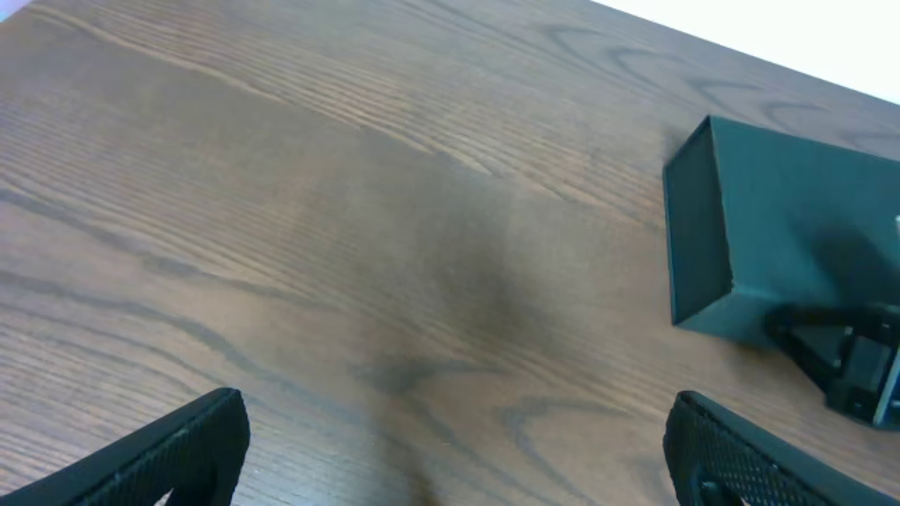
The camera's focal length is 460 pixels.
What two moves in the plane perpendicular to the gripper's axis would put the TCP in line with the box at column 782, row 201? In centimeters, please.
right: 26.8 centimeters, down: 5.3 centimeters
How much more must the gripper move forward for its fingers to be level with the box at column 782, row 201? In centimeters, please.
28.1 centimeters
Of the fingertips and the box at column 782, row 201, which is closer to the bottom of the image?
the fingertips
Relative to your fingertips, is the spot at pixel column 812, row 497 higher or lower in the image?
lower
